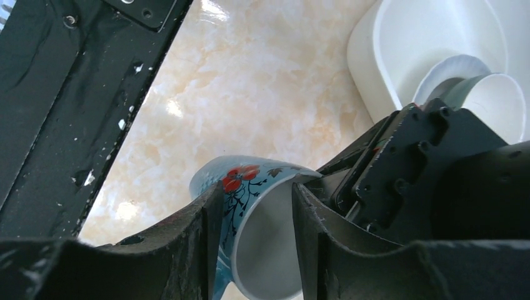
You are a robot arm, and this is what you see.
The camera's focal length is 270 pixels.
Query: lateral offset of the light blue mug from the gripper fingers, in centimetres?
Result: 0.4 cm right.
